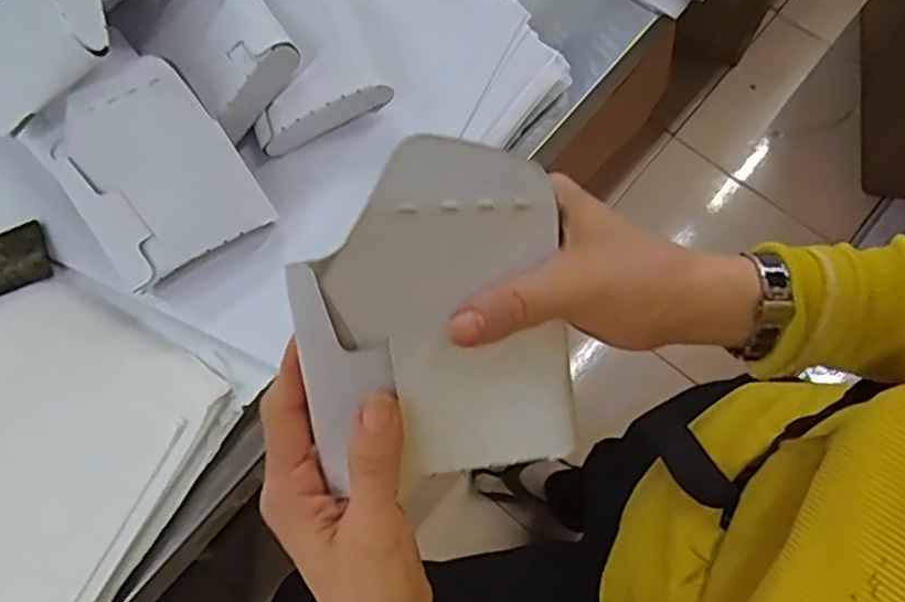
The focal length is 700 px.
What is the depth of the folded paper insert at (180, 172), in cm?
49.6
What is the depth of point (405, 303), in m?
0.275
